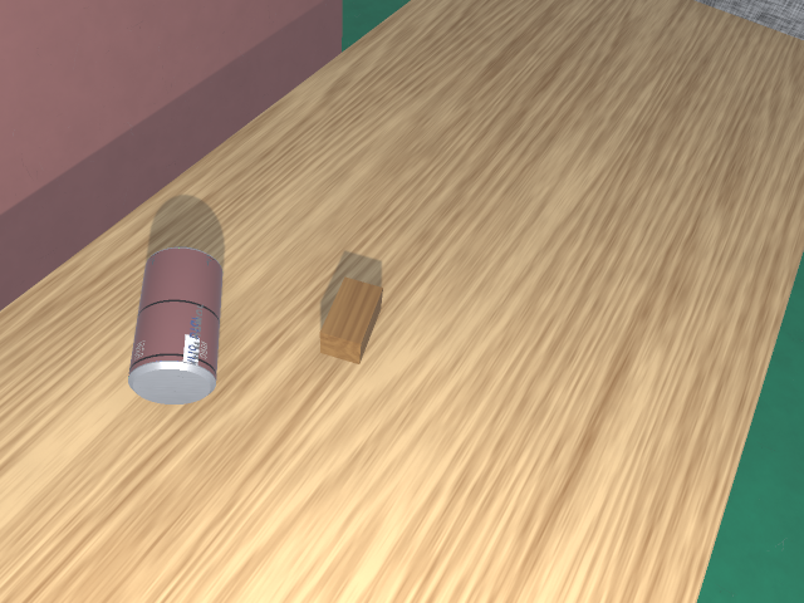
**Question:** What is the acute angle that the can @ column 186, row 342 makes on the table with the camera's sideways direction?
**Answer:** 83 degrees

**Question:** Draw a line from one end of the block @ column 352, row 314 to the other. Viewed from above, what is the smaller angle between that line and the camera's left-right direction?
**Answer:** 74 degrees

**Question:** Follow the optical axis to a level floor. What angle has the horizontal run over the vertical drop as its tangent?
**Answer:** 37 degrees

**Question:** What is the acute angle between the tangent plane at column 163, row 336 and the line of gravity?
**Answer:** 85 degrees

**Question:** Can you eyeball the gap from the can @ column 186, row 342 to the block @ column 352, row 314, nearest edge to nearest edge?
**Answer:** 8 centimeters

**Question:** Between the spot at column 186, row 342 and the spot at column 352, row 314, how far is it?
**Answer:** 14 centimeters

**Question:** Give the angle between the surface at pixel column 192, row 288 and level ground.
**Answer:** 27 degrees

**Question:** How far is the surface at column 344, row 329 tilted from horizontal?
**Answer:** 0 degrees

